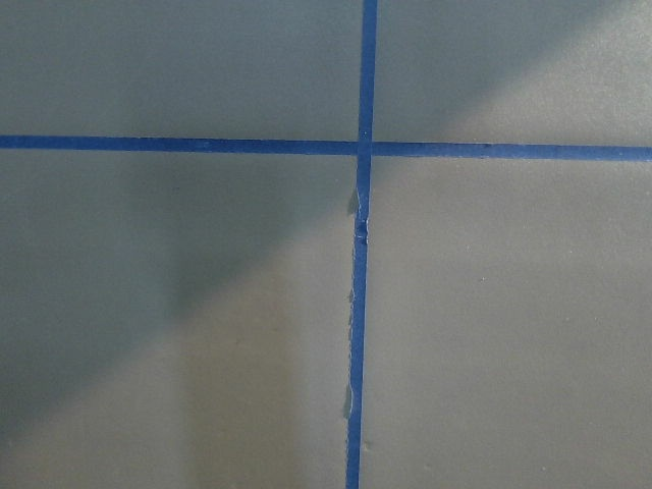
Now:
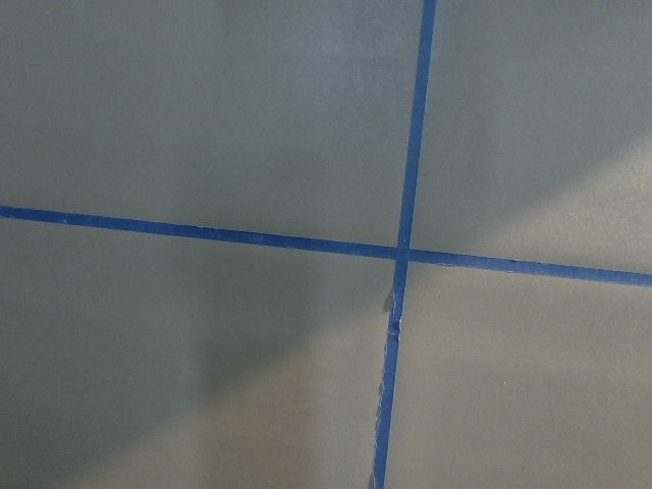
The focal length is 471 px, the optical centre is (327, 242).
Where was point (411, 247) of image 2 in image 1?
[373, 139]
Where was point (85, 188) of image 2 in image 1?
[10, 107]
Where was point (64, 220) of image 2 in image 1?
out of view
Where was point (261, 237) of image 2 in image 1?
[208, 144]
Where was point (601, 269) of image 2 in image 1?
[585, 146]
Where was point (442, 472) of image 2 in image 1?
[422, 376]
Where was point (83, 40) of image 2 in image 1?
out of view
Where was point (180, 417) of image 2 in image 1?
[145, 342]
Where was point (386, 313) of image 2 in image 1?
[351, 215]
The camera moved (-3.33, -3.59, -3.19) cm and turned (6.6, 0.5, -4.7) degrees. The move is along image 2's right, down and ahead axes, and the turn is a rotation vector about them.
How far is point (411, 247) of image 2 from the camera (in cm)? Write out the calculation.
Same point in image 1: (373, 139)
Lens distortion: small
Corrected for the turn = (373, 139) rotated by (-6.6, -0.5, 4.7) degrees = (374, 199)
Shift in y = 199 - 247 = -48 px
Pixels from centre = 199 - 242 = -43 px
Depth = (focal length · move down - pixels from centre · move ahead) / shift = (471 · (-3.59) - (-43) · (-3.19)) / (-48) = (-1690.89 - 137.17) / (-48) = -1828.06 / (-48) = 38.1 cm
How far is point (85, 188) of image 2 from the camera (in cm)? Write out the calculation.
Same point in image 1: (10, 107)
Lens distortion: small
Corrected for the turn = (10, 107) rotated by (-6.6, -0.5, 4.7) degrees = (23, 139)
Shift in x = 23 - 85 = -62 px
Pixels from centre = 23 - 327 = -304 px
Depth = (focal length · move right - pixels from centre · move ahead) / shift = (471 · (-3.33) - (-304) · (-3.19)) / (-62) = (-1568.43 - 969.76) / (-62) = -2538.19 / (-62) = 40.9 cm
